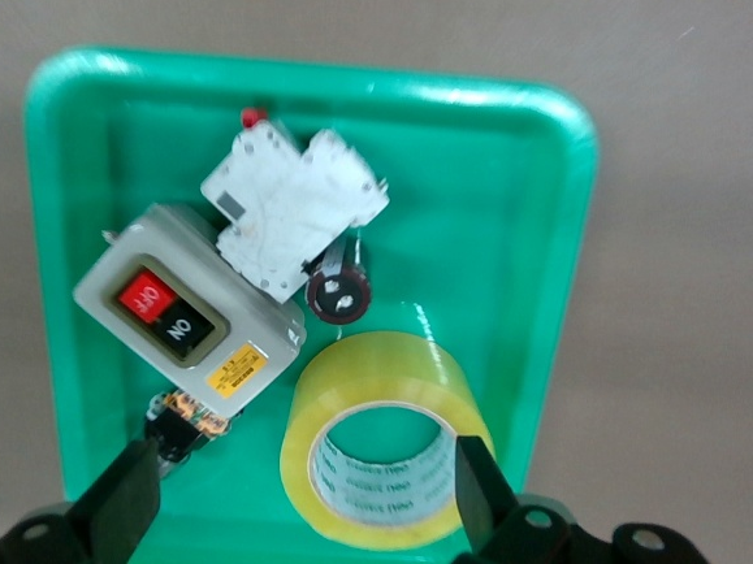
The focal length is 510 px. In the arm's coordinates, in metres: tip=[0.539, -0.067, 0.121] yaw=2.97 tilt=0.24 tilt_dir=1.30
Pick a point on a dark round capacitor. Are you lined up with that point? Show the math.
Dark round capacitor: pixel (338, 294)
Going straight down, the gripper lands at: (327, 296)
Error right in the image ≈ 0.008 m
Error up in the image ≈ 0.023 m
Image right, in the arm's axes = (cos(yaw), sin(yaw)) = (cos(2.97), sin(2.97)) = (-0.985, 0.171)
Image up, in the arm's axes = (-sin(yaw), cos(yaw)) = (-0.171, -0.985)
Move = error right * image right + error up * image up = 0.008 * (-0.985, 0.171) + 0.023 * (-0.171, -0.985) = (-0.012, -0.021) m
New position = tip + move = (0.539, -0.067) + (-0.012, -0.021) = (0.527, -0.088) m
Distance to move = sqrt((-0.012)^2 + (-0.021)^2) = 0.024 m
Lined up (within 0.02 m)? 0.024 >= 0.02, so no
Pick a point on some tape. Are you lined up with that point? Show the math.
Tape: pixel (372, 506)
Going straight down, the gripper lands at: (327, 296)
Error right in the image ≈ 0.024 m
Error up in the image ≈ -0.116 m
Image right, in the arm's axes = (cos(yaw), sin(yaw)) = (cos(2.97), sin(2.97)) = (-0.985, 0.171)
Image up, in the arm's axes = (-sin(yaw), cos(yaw)) = (-0.171, -0.985)
Move = error right * image right + error up * image up = 0.024 * (-0.985, 0.171) + (-0.116) * (-0.171, -0.985) = (-0.004, 0.118) m
New position = tip + move = (0.539, -0.067) + (-0.004, 0.118) = (0.535, 0.051) m
Distance to move = sqrt((-0.004)^2 + 0.118^2) = 0.118 m
Lined up (within 0.02 m)? 0.118 >= 0.02, so no
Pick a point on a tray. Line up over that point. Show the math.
Tray: pixel (488, 160)
Going straight down, the gripper lands at: (327, 296)
Error right in the image ≈ 0.085 m
Error up in the image ≈ 0.075 m
Image right, in the arm's axes = (cos(yaw), sin(yaw)) = (cos(2.97), sin(2.97)) = (-0.985, 0.171)
Image up, in the arm's axes = (-sin(yaw), cos(yaw)) = (-0.171, -0.985)
Move = error right * image right + error up * image up = 0.085 * (-0.985, 0.171) + 0.075 * (-0.171, -0.985) = (-0.097, -0.059) m
New position = tip + move = (0.539, -0.067) + (-0.097, -0.059) = (0.442, -0.126) m
Distance to move = sqrt((-0.097)^2 + (-0.059)^2) = 0.114 m
Lined up already (within 0.02 m)? 0.114 >= 0.02, so no
